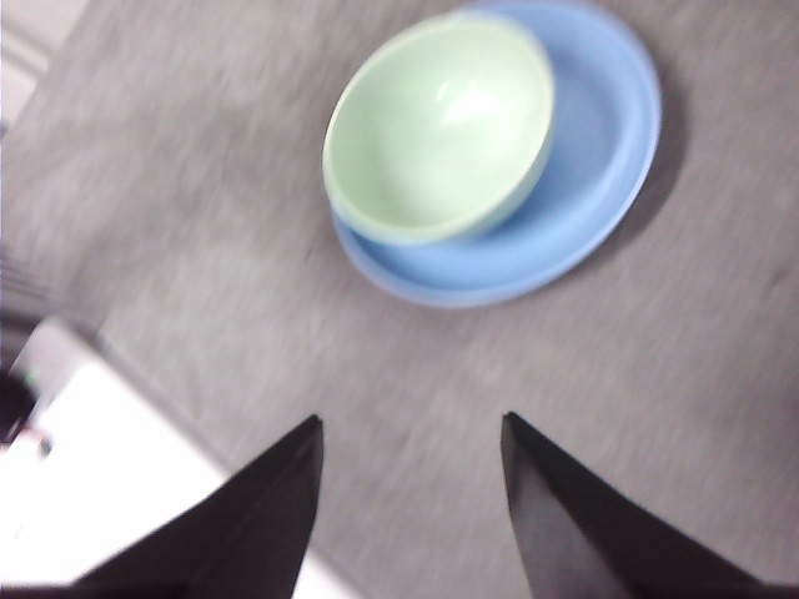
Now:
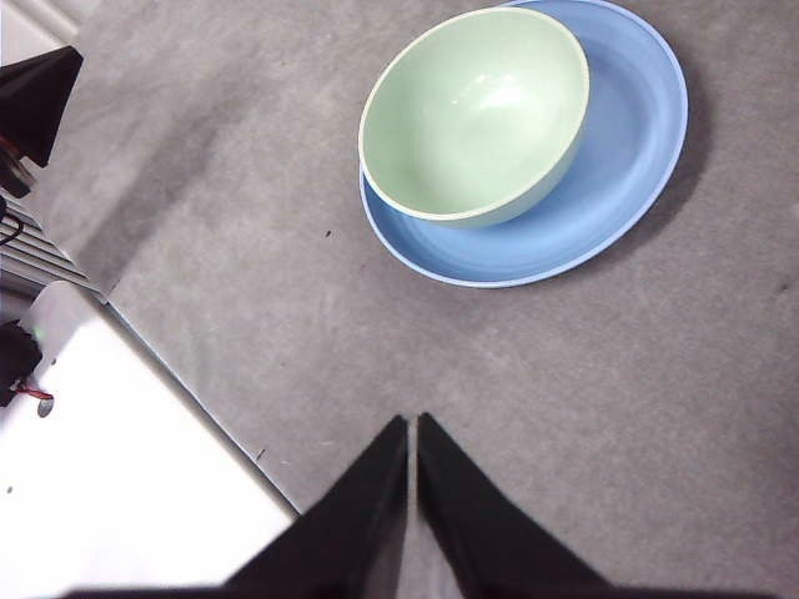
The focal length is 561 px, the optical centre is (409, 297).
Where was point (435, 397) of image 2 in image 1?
[429, 413]
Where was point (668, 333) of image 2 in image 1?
[660, 332]
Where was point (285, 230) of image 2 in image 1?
[265, 255]
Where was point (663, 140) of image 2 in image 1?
[638, 135]
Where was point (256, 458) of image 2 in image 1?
hidden
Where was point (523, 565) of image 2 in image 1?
on the gripper
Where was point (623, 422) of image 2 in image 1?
[623, 427]
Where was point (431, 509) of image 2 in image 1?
on the gripper
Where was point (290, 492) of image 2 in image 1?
hidden
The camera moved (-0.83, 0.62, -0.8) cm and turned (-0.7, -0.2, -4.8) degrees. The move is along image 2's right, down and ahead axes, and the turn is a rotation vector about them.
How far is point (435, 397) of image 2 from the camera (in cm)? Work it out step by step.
Same point in image 1: (429, 413)
Lens distortion: small
Corrected for the turn = (429, 413) rotated by (0.7, 0.2, 4.8) degrees = (421, 407)
Parallax in x = 421 - 435 = -14 px
Pixels from centre = 421 - 409 = 12 px
Depth = (focal length * move right - pixels from centre * move ahead) / parallax = (561 * (-0.83) - 12 * (-0.8)) / (-14) = (-465.63 - (-9.6)) / (-14) = -456.03 / (-14) = 32.6 cm
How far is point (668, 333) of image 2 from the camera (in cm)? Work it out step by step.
Same point in image 1: (660, 332)
Lens distortion: small
Corrected for the turn = (660, 332) rotated by (0.7, 0.2, 4.8) degrees = (659, 346)
Parallax in y = 346 - 333 = 13 px
Pixels from centre = 346 - 297 = 49 px
Depth = (focal length * move down - pixels from centre * move ahead) / parallax = (561 * 0.62 - 49 * (-0.8)) / 13 = (347.82 - (-39.2)) / 13 = 387.02 / 13 = 29.8 cm
